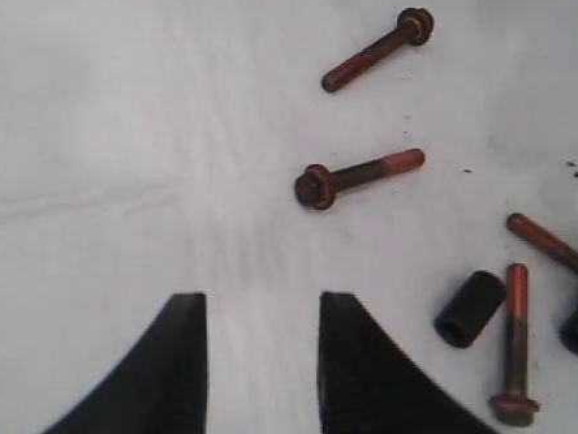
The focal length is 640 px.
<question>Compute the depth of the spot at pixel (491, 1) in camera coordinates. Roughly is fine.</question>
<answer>38 centimeters</answer>
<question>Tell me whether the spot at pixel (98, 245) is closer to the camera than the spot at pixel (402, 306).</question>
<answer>Yes</answer>
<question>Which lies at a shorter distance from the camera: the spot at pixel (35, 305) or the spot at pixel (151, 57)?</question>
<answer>The spot at pixel (35, 305)</answer>
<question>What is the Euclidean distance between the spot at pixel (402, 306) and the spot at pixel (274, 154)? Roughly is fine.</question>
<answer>9 centimeters</answer>
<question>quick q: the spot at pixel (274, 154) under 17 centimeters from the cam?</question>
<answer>No</answer>
